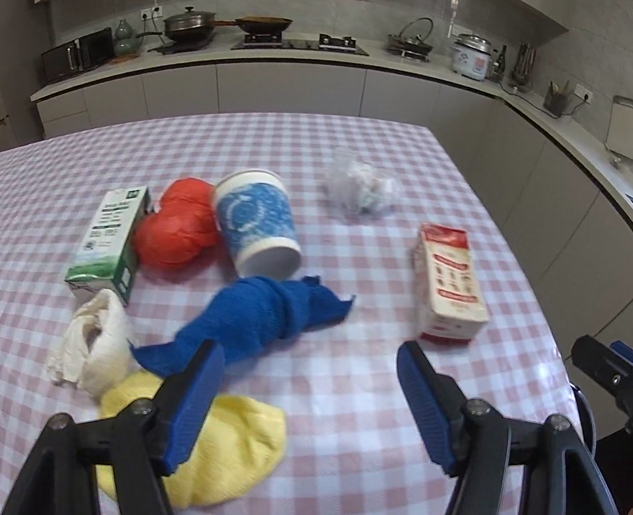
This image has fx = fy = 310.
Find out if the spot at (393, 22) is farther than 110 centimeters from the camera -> Yes
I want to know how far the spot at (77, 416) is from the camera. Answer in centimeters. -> Approximately 15.7 centimeters
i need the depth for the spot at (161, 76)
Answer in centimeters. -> Approximately 129.5 centimeters
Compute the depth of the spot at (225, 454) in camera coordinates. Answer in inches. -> Approximately 5.7 inches
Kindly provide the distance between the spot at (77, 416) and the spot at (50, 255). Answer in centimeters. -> Approximately 20.2 centimeters
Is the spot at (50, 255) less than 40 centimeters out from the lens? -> Yes
